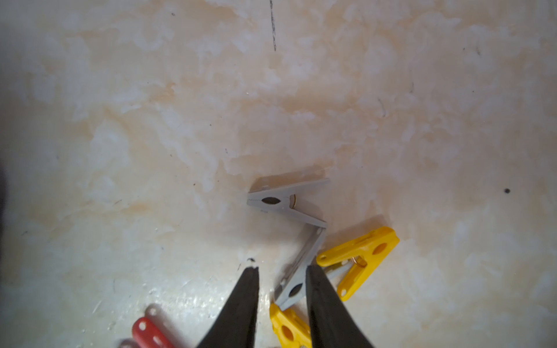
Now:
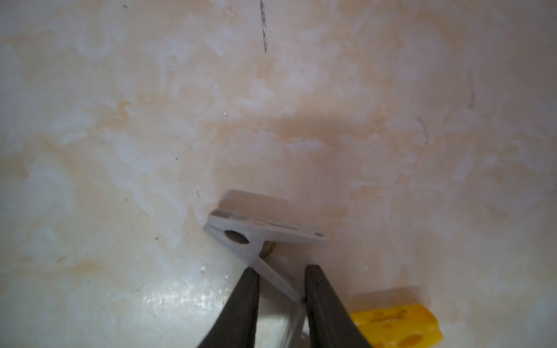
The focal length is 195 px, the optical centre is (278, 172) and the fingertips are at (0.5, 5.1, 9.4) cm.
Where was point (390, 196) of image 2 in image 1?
[361, 152]
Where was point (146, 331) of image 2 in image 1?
[184, 257]
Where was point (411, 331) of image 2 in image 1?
[380, 241]
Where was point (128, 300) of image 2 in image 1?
[170, 233]
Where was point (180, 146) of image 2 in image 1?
[213, 116]
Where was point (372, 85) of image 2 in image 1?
[347, 76]
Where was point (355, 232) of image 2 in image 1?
[338, 177]
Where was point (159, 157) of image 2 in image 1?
[197, 123]
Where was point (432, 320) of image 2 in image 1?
[391, 231]
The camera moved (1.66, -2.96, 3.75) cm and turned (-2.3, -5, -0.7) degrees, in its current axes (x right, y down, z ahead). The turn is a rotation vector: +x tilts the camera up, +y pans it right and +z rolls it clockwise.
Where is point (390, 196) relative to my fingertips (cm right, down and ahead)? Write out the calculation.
Match in image 1: (361, 152)
Lens distortion: small
Without the rotation = (361, 152) rotated by (2.3, 5, 0.7) degrees = (383, 144)
Shift in y = 144 - 196 = -52 px
Pixels from centre = 144 - 172 = -28 px
Depth = (focal length * move down - pixels from centre * move ahead) / shift = (195 * (-2.96) - (-28) * 3.75) / (-52) = (-577.2 - (-105)) / (-52) = -472.2 / (-52) = 9.1 cm
Right of the camera = (x - centre x) * depth / focal length = (390 - 278) * 9.1 / 195 = 5.2 cm
Down from the camera = (y - centre y) * depth / focal length = (196 - 172) * 9.1 / 195 = 1.1 cm
Offset = (right, down, depth) - fingertips = (5.2, 1.1, 9.1) - (0.5, 5.1, 9.4) = (4.7, -4.0, -0.3) cm
Between the fingers? no
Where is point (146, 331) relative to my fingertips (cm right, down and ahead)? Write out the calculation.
Match in image 1: (184, 257)
Lens distortion: small
Without the rotation = (184, 257) rotated by (2.3, 5, 0.7) degrees = (205, 244)
Shift in y = 244 - 331 = -87 px
Pixels from centre = 244 - 172 = 72 px
Depth = (focal length * move down - pixels from centre * move ahead) / shift = (195 * (-2.96) - 72 * 3.75) / (-87) = (-577.2 - 270) / (-87) = -847.2 / (-87) = 9.7 cm
Right of the camera ~ -6.6 cm
Down from the camera ~ 7.4 cm
Offset = (right, down, depth) - fingertips = (-6.6, 7.4, 9.7) - (0.5, 5.1, 9.4) = (-7.1, 2.3, 0.3) cm
Between the fingers? no
